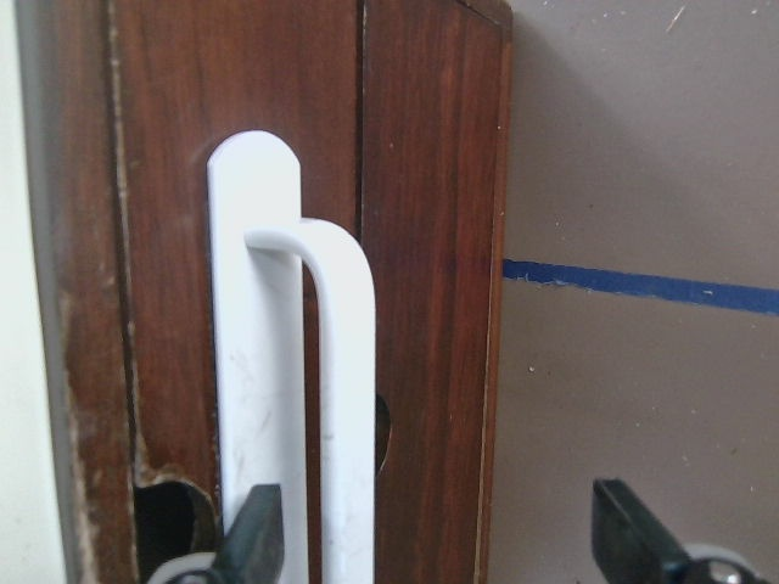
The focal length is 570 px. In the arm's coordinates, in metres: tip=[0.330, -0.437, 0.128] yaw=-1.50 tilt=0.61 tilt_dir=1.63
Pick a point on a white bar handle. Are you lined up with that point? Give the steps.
White bar handle: pixel (341, 403)
Spot straight below the gripper: (434, 497)
Gap right in the picture ≈ -0.002 m
Gap up in the picture ≈ 0.036 m
Picture right, in the arm's axes = (cos(yaw), sin(yaw)) = (cos(-1.50), sin(-1.50)) = (0.071, -0.997)
Picture up, in the arm's axes = (-sin(yaw), cos(yaw)) = (0.997, 0.071)
Move = gap right × picture right + gap up × picture up = -0.002 × (0.071, -0.997) + 0.036 × (0.997, 0.071) = (0.036, 0.005) m
Goal = tip + move = (0.330, -0.437) + (0.036, 0.005) = (0.366, -0.432) m
Distance to move = √(0.036² + 0.005²) = 0.036 m
Lined up (within 0.02 m)? 0.036 ≥ 0.02, so no
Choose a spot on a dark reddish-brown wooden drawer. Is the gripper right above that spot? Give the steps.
Dark reddish-brown wooden drawer: pixel (425, 242)
Spot straight below the gripper: (434, 497)
Gap right in the picture ≈ -0.034 m
Gap up in the picture ≈ 0.072 m
Picture right, in the arm's axes = (cos(yaw), sin(yaw)) = (cos(-1.50), sin(-1.50)) = (0.071, -0.997)
Picture up, in the arm's axes = (-sin(yaw), cos(yaw)) = (0.997, 0.071)
Move = gap right × picture right + gap up × picture up = -0.034 × (0.071, -0.997) + 0.072 × (0.997, 0.071) = (0.069, 0.039) m
Goal = tip + move = (0.330, -0.437) + (0.069, 0.039) = (0.399, -0.398) m
Distance to move = √(0.069² + 0.039²) = 0.079 m
Lined up (within 0.02 m)? 0.079 ≥ 0.02, so no
